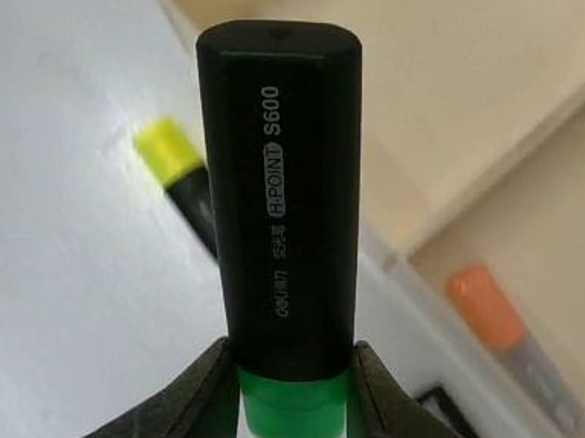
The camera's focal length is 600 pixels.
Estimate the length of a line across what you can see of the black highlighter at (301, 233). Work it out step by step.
Actual size: about 2.7 cm
Opposite edges: (217, 233), (356, 233)
Apparent size = 356 - 217 = 139 px
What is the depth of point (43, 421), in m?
0.33
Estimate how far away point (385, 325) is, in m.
0.33
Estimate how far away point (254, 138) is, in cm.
10.1
